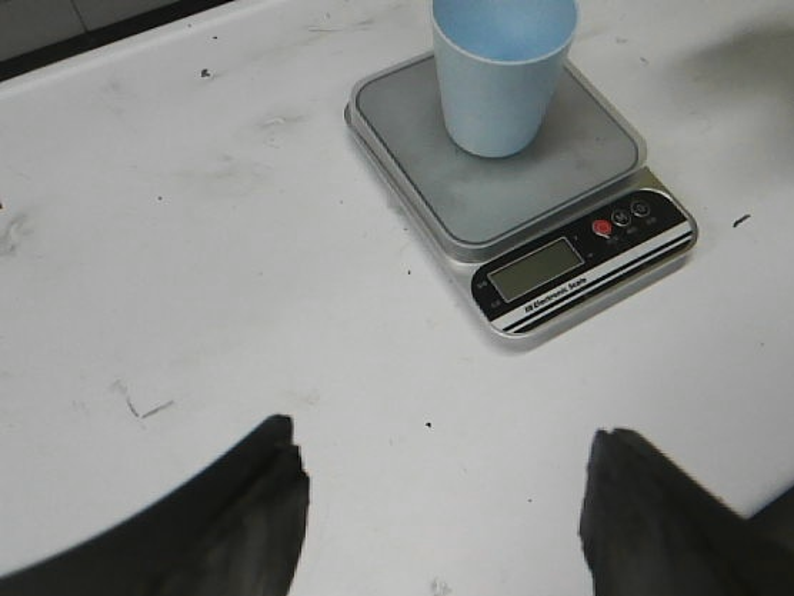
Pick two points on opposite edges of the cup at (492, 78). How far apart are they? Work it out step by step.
Physical span ≈ 6.3 cm
Opposite edges: (439, 78), (557, 78)
Span in the image = 557 - 439 = 118 px
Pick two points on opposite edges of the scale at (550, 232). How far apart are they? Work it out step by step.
Physical span ≈ 14.7 cm
Opposite edges: (424, 236), (615, 111)
Span in the image = √((615 - 424)² + (236 - 111)²) = 228 px
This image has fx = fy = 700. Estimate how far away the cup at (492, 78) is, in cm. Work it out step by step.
Depth = focal length × physical span / span in the image = 700 × 6.3 / 118 = 37.4 cm
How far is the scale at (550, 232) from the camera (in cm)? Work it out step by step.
Depth = focal length × physical span / span in the image = 700 × 14.7 / 228 = 45.1 cm
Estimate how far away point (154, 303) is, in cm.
40.2
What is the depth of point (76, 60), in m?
0.491
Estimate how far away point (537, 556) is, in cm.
34.3
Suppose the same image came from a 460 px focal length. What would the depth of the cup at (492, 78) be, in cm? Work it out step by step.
Depth = focal length × physical span / span in the image = 460 × 6.3 / 118 = 24.6 cm
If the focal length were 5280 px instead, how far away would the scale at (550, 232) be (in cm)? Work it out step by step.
Depth = focal length × physical span / span in the image = 5280 × 14.7 / 228 = 340.4 cm
